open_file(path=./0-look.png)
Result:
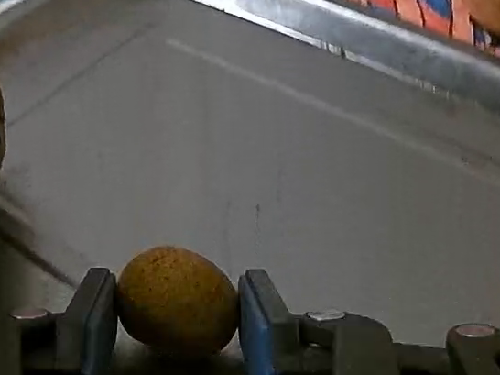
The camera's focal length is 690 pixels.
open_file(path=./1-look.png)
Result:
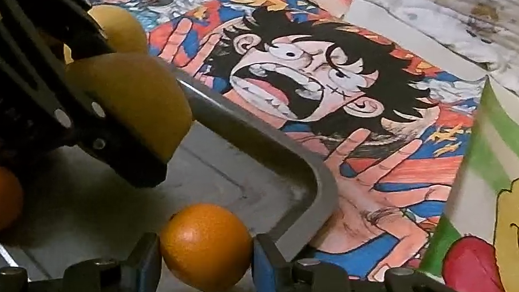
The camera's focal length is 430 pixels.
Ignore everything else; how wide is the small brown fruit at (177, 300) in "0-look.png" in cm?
2.7 cm
